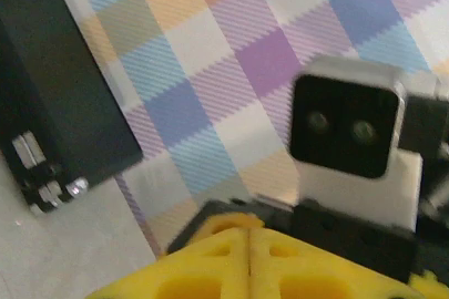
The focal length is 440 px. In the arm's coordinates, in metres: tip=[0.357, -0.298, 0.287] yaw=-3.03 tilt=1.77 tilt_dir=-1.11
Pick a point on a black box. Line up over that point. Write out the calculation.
Black box: pixel (13, 82)
Where the gripper would land: below the image
Gap right in the image ~ -0.142 m
Gap up in the image ~ 0.350 m
Image right, in the arm's axes = (cos(yaw), sin(yaw)) = (cos(-3.03), sin(-3.03)) = (-0.994, -0.111)
Image up, in the arm's axes = (-sin(yaw), cos(yaw)) = (0.111, -0.994)
Move = gap right * image right + gap up * image up = -0.142 * (-0.994, -0.111) + 0.350 * (0.111, -0.994) = (0.180, -0.332) m
Target = tip + move = (0.357, -0.298) + (0.180, -0.332) = (0.537, -0.630) m
Length of the move = sqrt(0.180**2 + (-0.332)**2) = 0.378 m
Lined up to begin with (within 0.02 m)? 0.378 >= 0.02, so no
